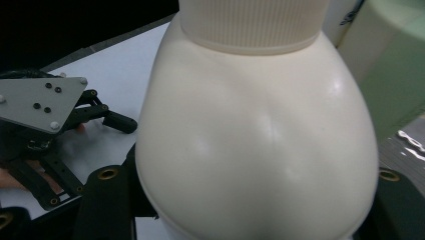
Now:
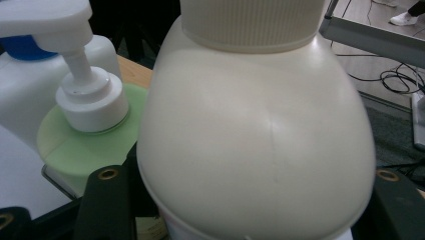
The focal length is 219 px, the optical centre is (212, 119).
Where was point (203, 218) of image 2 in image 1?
moved
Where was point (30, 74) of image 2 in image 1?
out of view
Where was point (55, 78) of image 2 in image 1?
out of view
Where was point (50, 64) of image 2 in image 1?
out of view
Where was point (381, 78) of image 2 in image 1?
out of view
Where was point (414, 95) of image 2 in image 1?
out of view
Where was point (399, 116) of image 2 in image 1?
out of view
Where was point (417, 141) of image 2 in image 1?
out of view
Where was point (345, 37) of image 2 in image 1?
out of view
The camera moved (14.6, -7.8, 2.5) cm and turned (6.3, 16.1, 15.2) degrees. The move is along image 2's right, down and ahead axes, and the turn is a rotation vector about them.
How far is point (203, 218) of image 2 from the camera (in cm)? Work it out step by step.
Same point in image 1: it moved, so can't triangulate
Estimated depth ≈ 5.7 cm
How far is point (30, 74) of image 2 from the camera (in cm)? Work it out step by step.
Same point in image 1: out of view, so can't triangulate
Estimated depth ≈ 14.1 cm
